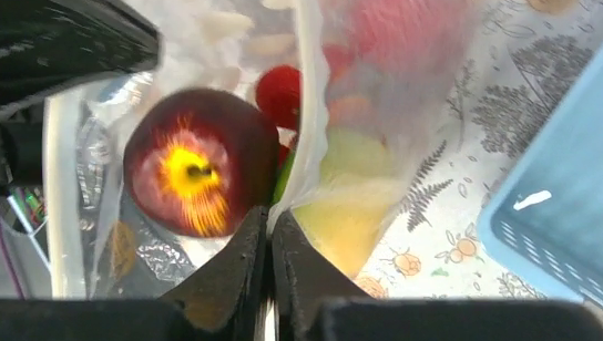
Is the surface at (227,283) more in the foreground than the surface at (461,168)?
Options: No | Yes
-> Yes
Is the surface at (272,2) more in the foreground than the surface at (585,34)?
Options: Yes | No
-> No
Is the surface at (494,321) more in the foreground than the surface at (248,135)?
Options: No | Yes
-> Yes
The surface at (20,199) — depth?
Options: 4929mm | 2285mm | 491mm | 1059mm
-> 491mm
How far is the surface at (494,321) to the surface at (585,34)?
Options: 350mm | 234mm | 779mm | 522mm
-> 350mm
